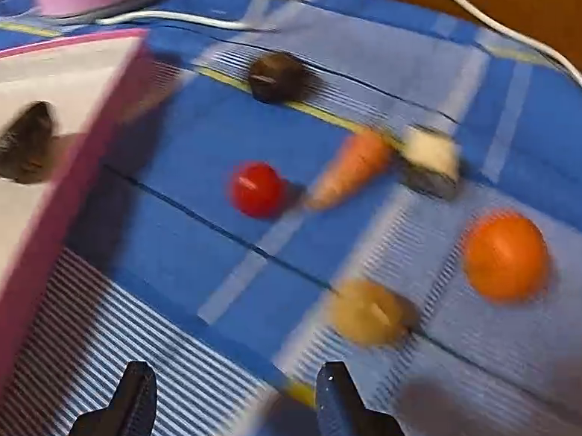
For the red fruit at [255, 189], the width is 2.5 cm.
